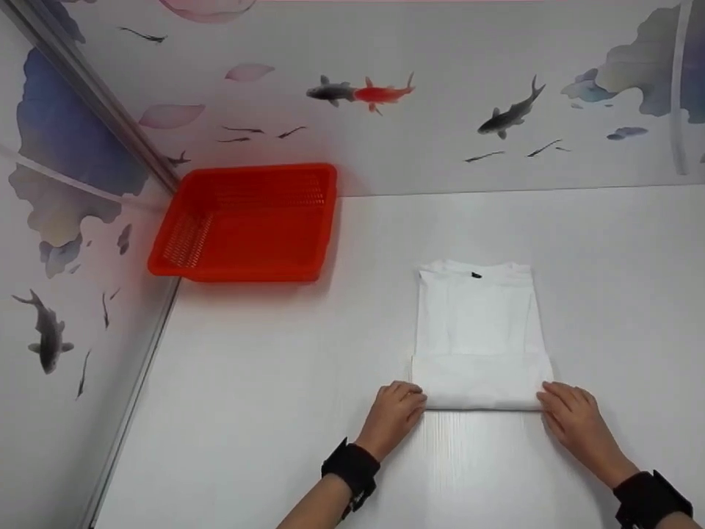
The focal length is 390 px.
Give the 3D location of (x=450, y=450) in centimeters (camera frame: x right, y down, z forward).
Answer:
(15.5, 29.2, 60.4)

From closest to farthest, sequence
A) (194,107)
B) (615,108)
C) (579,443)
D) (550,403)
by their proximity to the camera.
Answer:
(579,443)
(550,403)
(615,108)
(194,107)

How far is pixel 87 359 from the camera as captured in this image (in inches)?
28.70

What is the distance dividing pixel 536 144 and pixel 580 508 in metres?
0.62

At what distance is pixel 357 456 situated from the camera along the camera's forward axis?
531 mm

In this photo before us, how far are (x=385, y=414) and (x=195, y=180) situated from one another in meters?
0.63

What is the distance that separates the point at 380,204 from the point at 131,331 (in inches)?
22.60

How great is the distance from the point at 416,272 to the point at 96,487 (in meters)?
0.70

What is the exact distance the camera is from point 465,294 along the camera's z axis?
2.367ft

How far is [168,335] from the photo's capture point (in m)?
0.80

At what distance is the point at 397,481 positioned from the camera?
1.976ft

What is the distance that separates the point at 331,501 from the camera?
0.47 m

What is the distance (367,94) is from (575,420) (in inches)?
24.08

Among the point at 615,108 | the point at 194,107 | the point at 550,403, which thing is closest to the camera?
the point at 550,403

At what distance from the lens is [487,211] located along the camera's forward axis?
81.2cm

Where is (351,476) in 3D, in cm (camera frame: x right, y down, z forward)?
(0.0, 27.6, 51.2)

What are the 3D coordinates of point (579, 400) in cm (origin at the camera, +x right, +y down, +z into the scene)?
(32.7, 19.6, 53.9)

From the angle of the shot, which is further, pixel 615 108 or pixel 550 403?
pixel 615 108

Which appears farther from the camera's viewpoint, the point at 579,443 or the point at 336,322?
the point at 336,322

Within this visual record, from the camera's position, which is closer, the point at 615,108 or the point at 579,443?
the point at 579,443

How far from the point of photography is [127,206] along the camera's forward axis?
816 mm

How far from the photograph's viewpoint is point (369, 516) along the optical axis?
583 mm

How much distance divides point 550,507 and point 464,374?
0.22m
